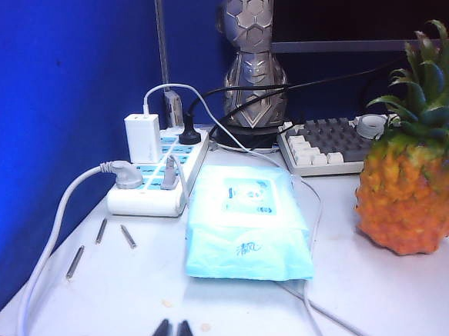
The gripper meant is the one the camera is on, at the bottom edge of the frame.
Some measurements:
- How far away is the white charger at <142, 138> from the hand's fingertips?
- 44.3 centimetres.
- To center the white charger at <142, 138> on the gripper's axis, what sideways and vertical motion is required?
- Left by 9.3 centimetres / down by 11.0 centimetres.
